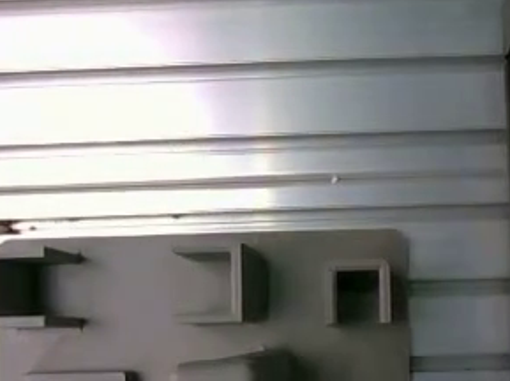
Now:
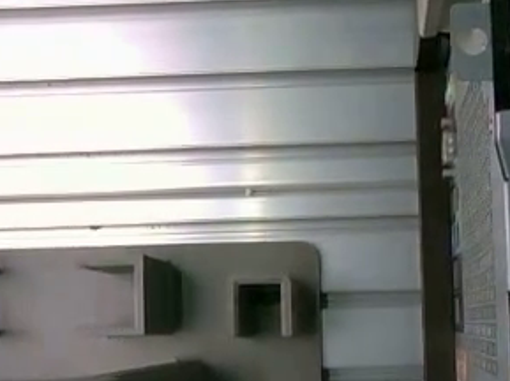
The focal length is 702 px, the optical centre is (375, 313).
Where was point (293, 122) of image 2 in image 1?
[382, 110]
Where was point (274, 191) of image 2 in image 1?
[361, 179]
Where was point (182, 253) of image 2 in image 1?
[274, 240]
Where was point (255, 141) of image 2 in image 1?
[341, 129]
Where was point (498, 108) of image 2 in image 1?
out of view
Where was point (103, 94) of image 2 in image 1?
[187, 82]
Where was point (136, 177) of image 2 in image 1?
[221, 165]
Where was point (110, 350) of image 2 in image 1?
[197, 338]
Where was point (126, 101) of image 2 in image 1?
[211, 89]
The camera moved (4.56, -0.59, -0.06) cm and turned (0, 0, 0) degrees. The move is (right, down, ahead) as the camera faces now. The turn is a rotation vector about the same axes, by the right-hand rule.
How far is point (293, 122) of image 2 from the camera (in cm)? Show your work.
Match in image 1: (382, 110)
Lens distortion: small
With the camera's turn undone = (382, 110) rotated by (0, 0, 0) degrees = (382, 110)
Parallax in x = 382 − 293 = 89 px
Pixels from centre = 382 − 375 = 7 px
Depth = (focal length × move right − pixels from centre × move ahead) / parallax = (702 × 4.56 − 7 × (-0.06)) / 89 = (3201.12 − (-0.42)) / 89 = 3201.54 / 89 = 36.0 cm
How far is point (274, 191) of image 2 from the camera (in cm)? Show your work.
Match in image 1: (361, 179)
Lens distortion: small
With the camera's turn undone = (361, 179) rotated by (0, 0, 0) degrees = (361, 179)
Parallax in x = 361 − 274 = 87 px
Pixels from centre = 361 − 375 = -14 px
Depth = (focal length × move right − pixels from centre × move ahead) / parallax = (702 × 4.56 − (-14) × (-0.06)) / 87 = (3201.12 − 0.84) / 87 = 3200.28 / 87 = 36.8 cm
